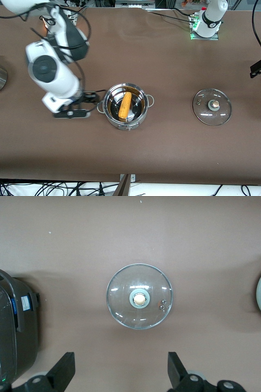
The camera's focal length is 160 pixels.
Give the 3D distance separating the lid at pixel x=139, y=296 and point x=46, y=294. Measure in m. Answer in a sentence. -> The direct distance between the lid at pixel x=139, y=296 and point x=46, y=294 works out to 0.351 m.
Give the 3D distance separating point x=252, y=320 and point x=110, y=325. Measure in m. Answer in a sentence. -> The direct distance between point x=252, y=320 and point x=110, y=325 works out to 0.517 m.
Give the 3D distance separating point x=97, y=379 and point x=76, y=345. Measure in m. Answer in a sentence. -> The direct distance between point x=97, y=379 and point x=76, y=345 works out to 0.160 m.
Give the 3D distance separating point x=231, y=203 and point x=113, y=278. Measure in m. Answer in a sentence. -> The direct distance between point x=231, y=203 and point x=113, y=278 works out to 0.461 m.
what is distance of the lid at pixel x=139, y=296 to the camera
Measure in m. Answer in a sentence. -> The lid at pixel x=139, y=296 is at a depth of 0.514 m.
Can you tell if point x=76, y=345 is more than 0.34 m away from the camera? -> yes
